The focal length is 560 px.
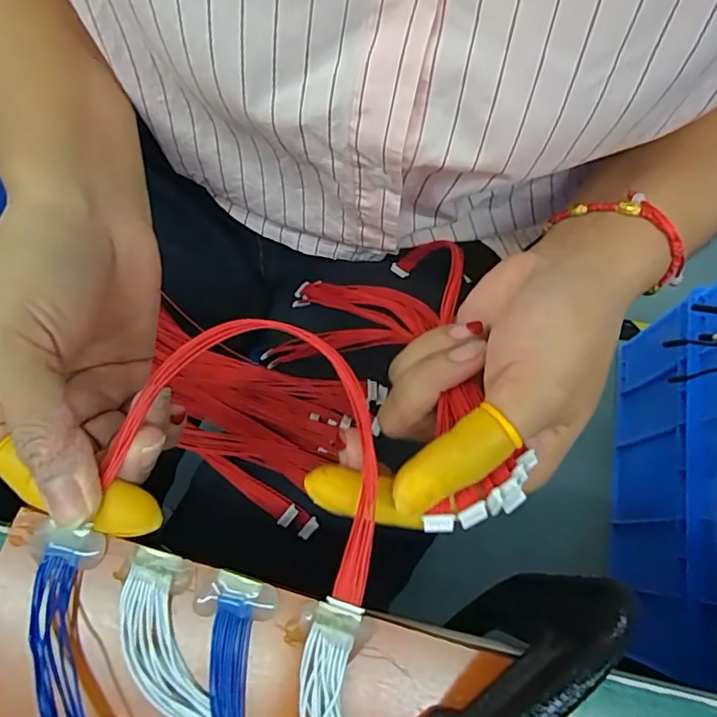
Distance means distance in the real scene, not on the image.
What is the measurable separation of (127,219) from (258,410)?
13.5 centimetres

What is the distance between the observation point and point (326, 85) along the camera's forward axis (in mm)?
219

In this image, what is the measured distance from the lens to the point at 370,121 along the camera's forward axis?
22.4 centimetres

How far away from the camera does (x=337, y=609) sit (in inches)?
7.47

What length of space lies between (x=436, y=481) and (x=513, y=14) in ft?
0.543

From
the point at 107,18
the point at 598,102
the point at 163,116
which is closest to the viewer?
the point at 598,102

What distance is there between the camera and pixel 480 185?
255 millimetres

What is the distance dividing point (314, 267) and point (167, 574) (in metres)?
0.236

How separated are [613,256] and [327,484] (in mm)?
149

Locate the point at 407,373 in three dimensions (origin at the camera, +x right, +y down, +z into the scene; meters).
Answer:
(0.020, 0.006, 0.238)

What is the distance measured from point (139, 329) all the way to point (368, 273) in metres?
0.170

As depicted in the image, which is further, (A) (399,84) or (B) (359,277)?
(B) (359,277)

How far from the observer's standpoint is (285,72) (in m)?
0.218

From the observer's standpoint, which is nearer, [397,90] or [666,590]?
[397,90]

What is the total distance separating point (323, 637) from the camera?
186mm

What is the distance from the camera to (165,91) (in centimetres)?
27.4

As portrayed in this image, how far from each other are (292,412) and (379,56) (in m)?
0.191

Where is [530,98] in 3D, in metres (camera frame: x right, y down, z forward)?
(0.064, -0.097, 0.206)

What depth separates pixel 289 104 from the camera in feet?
0.750

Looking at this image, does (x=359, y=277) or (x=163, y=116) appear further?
(x=359, y=277)

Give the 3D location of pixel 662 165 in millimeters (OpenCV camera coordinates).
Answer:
(143, -91, 263)

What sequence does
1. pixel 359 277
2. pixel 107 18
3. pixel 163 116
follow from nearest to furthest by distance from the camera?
1. pixel 107 18
2. pixel 163 116
3. pixel 359 277

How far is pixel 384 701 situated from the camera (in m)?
0.186
